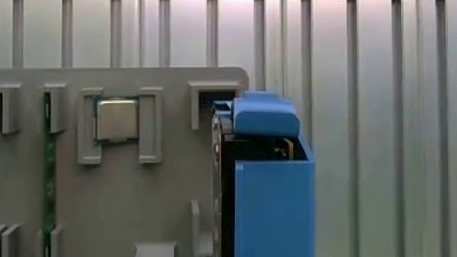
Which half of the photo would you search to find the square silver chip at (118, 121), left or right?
Left
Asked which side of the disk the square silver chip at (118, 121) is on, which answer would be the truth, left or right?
Left
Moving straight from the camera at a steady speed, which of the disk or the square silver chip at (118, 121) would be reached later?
The square silver chip
